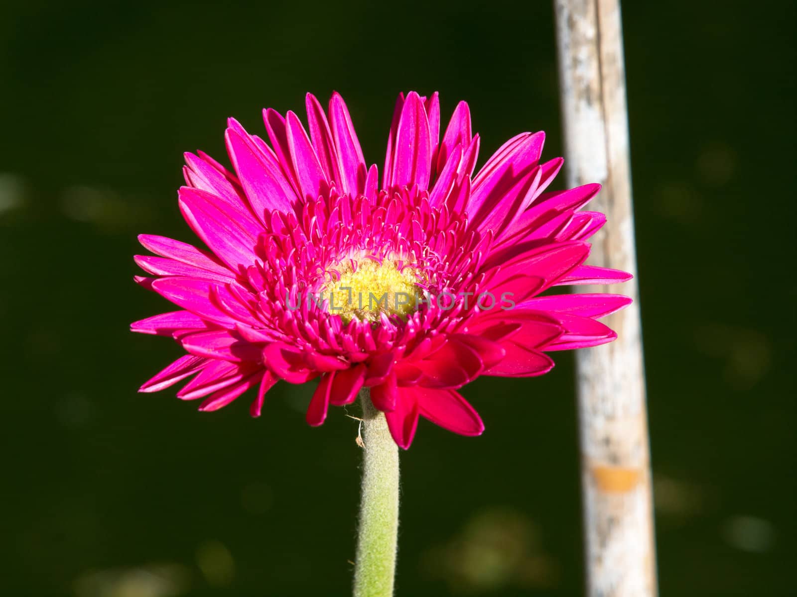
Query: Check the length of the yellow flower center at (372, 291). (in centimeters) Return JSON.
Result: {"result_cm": 2.1}
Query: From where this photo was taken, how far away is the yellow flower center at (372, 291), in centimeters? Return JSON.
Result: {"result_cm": 26.2}
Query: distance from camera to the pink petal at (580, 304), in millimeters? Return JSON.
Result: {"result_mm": 223}
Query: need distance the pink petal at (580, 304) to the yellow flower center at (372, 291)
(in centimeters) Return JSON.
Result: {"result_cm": 5.6}
